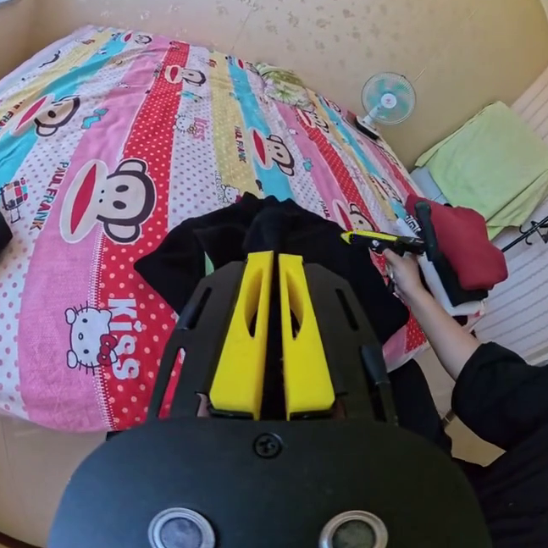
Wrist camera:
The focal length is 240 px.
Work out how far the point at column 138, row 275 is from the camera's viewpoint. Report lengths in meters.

0.337 meters

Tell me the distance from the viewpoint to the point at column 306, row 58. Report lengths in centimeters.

119.5 centimeters

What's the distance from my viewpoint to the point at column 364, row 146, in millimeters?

1257 millimeters

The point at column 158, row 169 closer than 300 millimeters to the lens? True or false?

false

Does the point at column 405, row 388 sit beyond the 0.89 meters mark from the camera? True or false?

false

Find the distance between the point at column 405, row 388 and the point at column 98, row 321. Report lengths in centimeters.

73.5 centimeters

